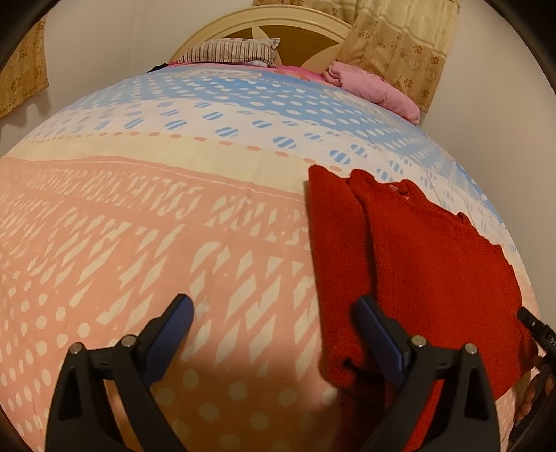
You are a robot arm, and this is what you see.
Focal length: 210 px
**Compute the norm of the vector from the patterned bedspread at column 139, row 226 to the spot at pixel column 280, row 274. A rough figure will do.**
106 mm.

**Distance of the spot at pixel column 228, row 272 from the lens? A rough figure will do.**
125 mm.

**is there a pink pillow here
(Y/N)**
Y.

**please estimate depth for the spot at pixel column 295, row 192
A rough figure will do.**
187 mm.

